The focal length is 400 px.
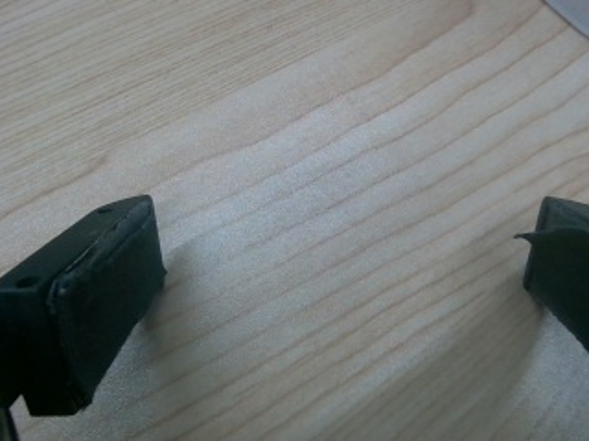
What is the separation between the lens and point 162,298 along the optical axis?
0.10m

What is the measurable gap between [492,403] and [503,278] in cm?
2.9

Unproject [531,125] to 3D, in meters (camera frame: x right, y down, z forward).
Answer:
(0.069, -0.028, 0.112)

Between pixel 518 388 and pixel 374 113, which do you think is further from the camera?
pixel 374 113

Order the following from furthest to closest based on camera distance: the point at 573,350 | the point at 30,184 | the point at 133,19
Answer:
the point at 133,19 → the point at 30,184 → the point at 573,350

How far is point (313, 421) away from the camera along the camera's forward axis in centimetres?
8.5

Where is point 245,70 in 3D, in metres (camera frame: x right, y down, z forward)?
(-0.015, -0.046, 0.124)

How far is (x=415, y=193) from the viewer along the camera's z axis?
0.346 feet

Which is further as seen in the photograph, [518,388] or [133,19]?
[133,19]

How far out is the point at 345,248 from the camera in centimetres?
10.0

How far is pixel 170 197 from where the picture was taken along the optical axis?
10.8 centimetres

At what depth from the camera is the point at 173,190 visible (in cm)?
10.9

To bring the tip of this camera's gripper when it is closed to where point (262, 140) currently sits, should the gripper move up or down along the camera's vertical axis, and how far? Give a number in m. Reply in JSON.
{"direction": "up", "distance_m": 0.025}

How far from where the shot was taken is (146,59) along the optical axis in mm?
128

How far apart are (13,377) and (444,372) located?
80 millimetres

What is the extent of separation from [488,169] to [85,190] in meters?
0.11

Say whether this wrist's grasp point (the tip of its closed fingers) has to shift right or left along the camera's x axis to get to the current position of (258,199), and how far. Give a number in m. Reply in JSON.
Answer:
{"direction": "left", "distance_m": 0.025}

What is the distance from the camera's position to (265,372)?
90mm

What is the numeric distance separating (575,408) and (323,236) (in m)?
0.07

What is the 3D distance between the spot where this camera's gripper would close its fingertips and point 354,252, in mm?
13

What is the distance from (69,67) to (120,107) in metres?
0.03

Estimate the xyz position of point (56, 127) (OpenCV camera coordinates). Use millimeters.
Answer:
(-69, -27, 119)

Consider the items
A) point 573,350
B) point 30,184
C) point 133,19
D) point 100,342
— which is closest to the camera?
point 100,342

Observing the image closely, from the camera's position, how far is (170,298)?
0.320 ft

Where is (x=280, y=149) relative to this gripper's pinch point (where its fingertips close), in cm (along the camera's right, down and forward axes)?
(-1.9, -2.2, 0.2)
